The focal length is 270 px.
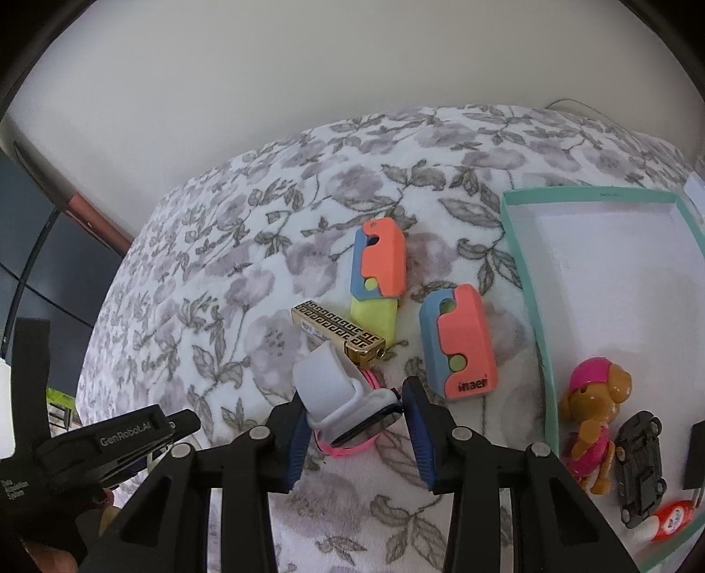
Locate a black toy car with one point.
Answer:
[641,467]

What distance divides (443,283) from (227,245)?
0.904 feet

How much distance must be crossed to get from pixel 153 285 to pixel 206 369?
273 millimetres

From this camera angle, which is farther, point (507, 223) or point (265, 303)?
point (265, 303)

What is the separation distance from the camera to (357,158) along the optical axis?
30.2 cm

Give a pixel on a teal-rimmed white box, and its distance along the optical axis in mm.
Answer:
[524, 264], 147 mm

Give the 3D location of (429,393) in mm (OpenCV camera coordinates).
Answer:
(46, 53, 163)

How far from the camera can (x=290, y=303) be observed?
0.776 ft

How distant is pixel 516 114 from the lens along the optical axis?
248mm

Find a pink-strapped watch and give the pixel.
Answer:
[348, 447]

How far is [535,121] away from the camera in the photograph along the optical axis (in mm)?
232

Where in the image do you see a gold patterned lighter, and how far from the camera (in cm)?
(339, 333), 17.6 cm

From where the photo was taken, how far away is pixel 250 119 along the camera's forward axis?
41.9cm

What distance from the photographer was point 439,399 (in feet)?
0.524

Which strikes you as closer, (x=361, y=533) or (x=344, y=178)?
(x=361, y=533)

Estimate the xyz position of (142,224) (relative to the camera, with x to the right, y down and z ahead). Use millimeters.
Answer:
(-1013, -409, 937)

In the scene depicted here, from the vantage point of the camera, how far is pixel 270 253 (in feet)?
0.903

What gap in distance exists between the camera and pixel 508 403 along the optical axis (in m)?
0.142

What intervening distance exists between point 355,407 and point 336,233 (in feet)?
0.638

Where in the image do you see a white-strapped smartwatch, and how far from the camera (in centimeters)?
[339,396], 9.2 centimeters

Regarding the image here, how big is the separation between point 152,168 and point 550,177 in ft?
3.207

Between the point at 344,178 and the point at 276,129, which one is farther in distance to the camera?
the point at 276,129
